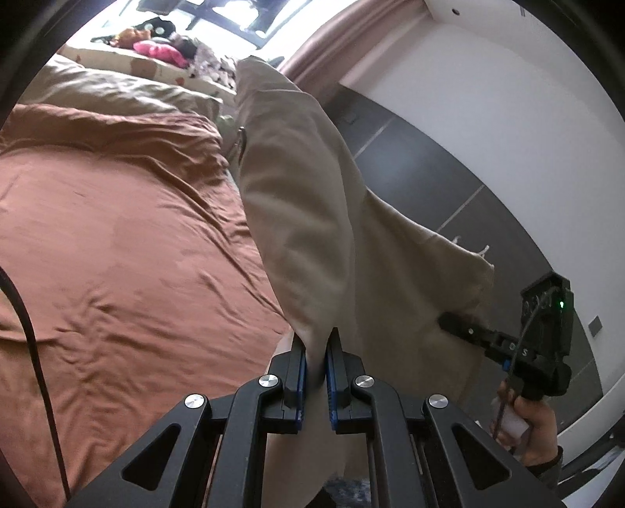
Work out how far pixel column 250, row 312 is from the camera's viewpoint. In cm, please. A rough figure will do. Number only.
47

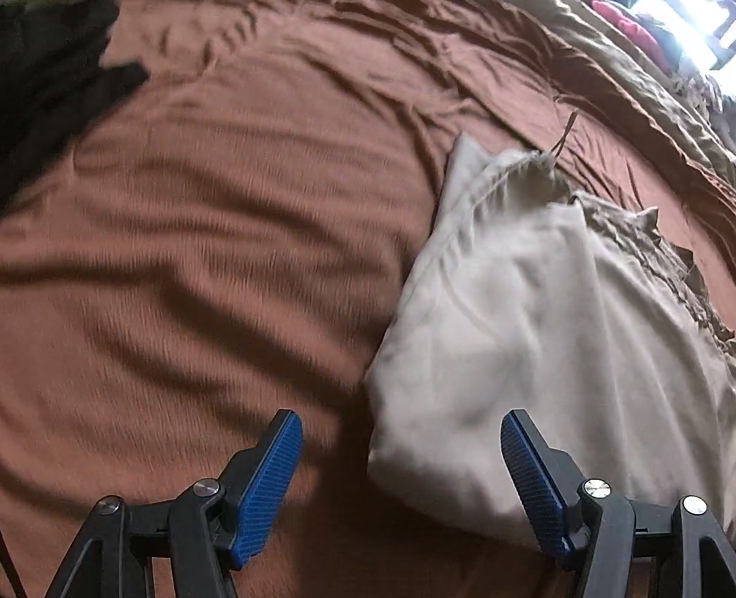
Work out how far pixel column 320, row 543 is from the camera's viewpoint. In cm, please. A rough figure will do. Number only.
12

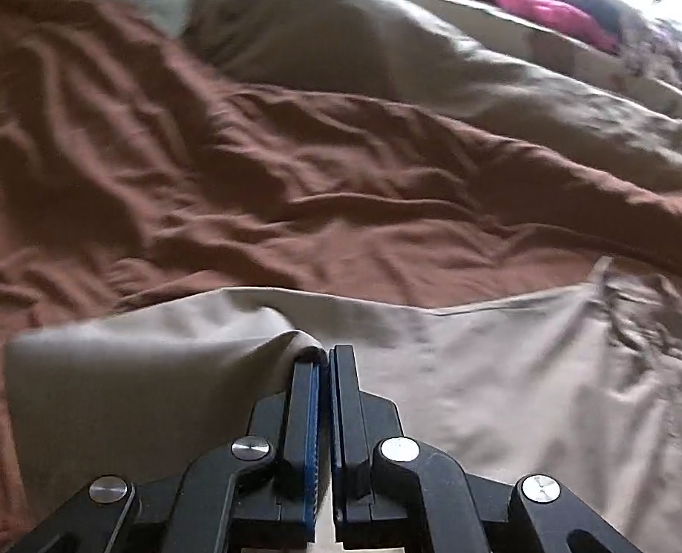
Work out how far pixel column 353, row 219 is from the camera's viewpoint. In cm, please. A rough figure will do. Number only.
55

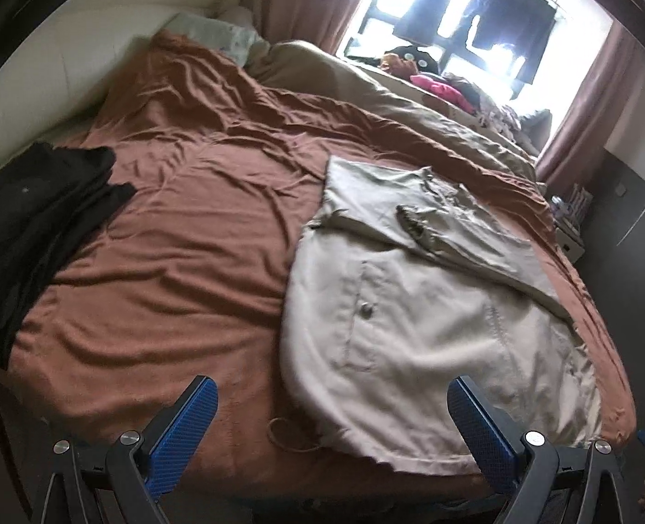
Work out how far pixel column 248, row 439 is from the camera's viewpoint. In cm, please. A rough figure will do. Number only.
19

